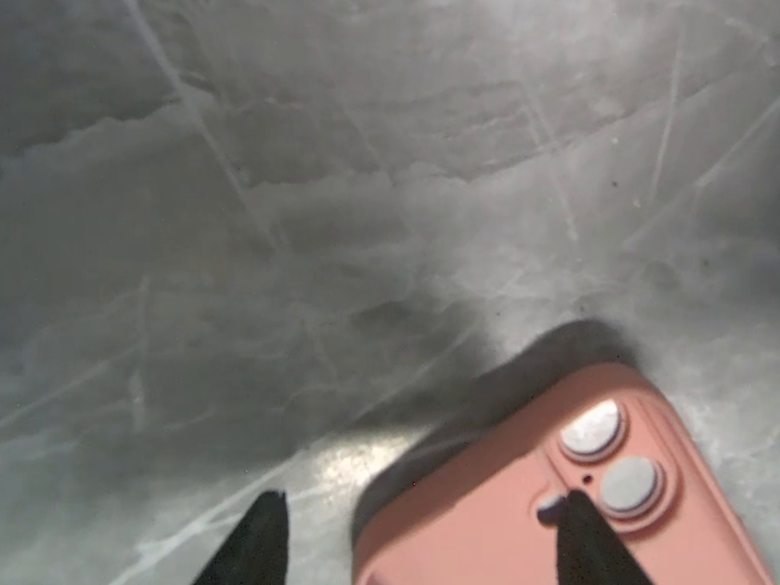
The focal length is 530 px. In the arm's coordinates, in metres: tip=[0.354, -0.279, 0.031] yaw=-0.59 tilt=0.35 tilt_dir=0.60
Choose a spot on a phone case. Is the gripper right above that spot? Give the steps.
Phone case: pixel (454, 553)
Going straight down, the gripper lands at: (409, 464)
Offset right in the image ~ 0.009 m
Offset up in the image ~ -0.019 m
Image right, in the arm's axes = (cos(yaw), sin(yaw)) = (cos(-0.59), sin(-0.59)) = (0.831, -0.556)
Image up, in the arm's axes = (-sin(yaw), cos(yaw)) = (0.556, 0.831)
Move = offset right * image right + offset up * image up = 0.009 * (0.831, -0.556) + (-0.019) * (0.556, 0.831) = (-0.003, -0.021) m
New position = tip + move = (0.354, -0.279) + (-0.003, -0.021) = (0.351, -0.300) m
Length of the move = sqrt((-0.003)**2 + (-0.021)**2) = 0.021 m
Lined up (within 0.02 m)? 0.021 >= 0.02, so no
